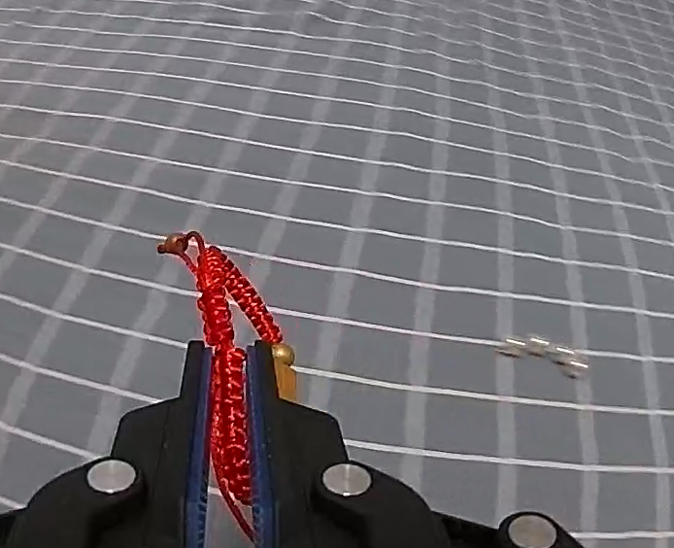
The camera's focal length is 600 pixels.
If I'm looking through this camera, how far away is the point at 320,227? Roughly is fine. Spell it out.
Thirty-eight centimetres.

Measure the straight-line distance from the point at 604,482 to the point at 571,267. Roughly is fine. Spell it out.
Fifteen centimetres.

What depth does the camera see the point at 604,482 at? Roughly is fine. Spell it out.
Twenty-nine centimetres.

quick q: the point at 328,290 under 70 centimetres from the cam? Answer yes or no.
Yes.

What's the camera-distance offset of the point at 609,237 beyond the point at 431,407? Roughly is fine. Spell it out.
Eleven centimetres.

What distance separates the point at 404,339 from the camera? Roughly is fine. Spell it out.
Thirty-three centimetres.

What distance is the point at 571,267 from the camera at? Roughly is fine. Spell it out.
Thirty-nine centimetres.

